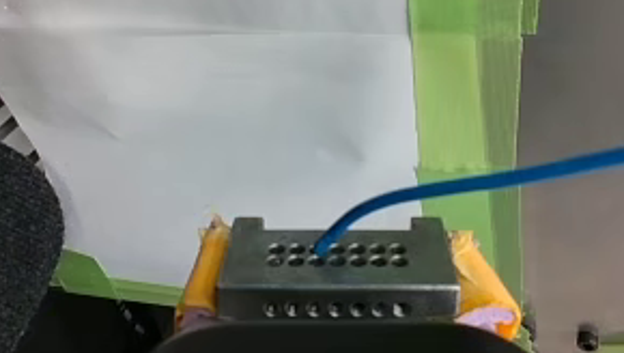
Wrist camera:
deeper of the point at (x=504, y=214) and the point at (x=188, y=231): the point at (x=188, y=231)
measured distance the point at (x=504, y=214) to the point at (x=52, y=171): 285 mm
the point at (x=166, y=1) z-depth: 278 mm
